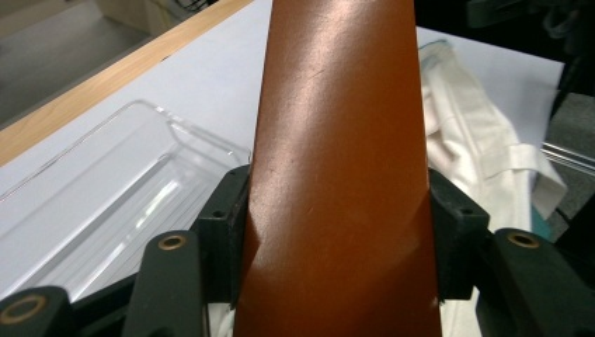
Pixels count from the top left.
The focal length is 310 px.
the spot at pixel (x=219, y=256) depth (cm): 7
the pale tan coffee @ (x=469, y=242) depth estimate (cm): not in frame
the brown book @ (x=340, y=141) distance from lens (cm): 9
